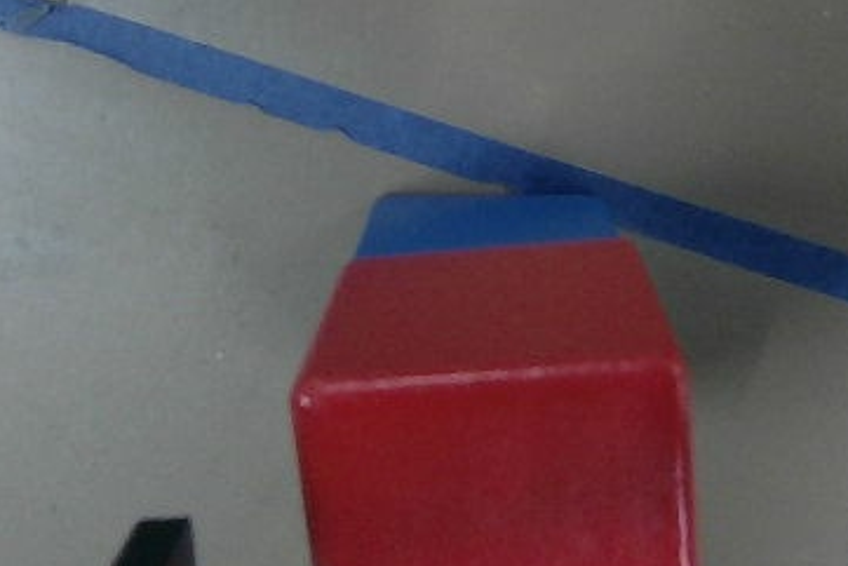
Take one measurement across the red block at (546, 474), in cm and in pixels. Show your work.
Real size ≈ 4.9 cm
Edges: (303, 490), (690, 465)
Size in pixels = √((690 - 303)² + (490 - 465)²) = 388 px
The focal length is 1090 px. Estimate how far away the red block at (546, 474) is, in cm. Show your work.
Distance = focal length · real size / size in pixels = 1090 · 4.9 / 388 = 13.8 cm
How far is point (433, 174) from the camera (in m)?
0.23
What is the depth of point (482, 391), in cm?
13.7
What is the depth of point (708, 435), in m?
0.24
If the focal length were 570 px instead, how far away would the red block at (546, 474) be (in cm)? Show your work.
Distance = focal length · real size / size in pixels = 570 · 4.9 / 388 = 7.2 cm
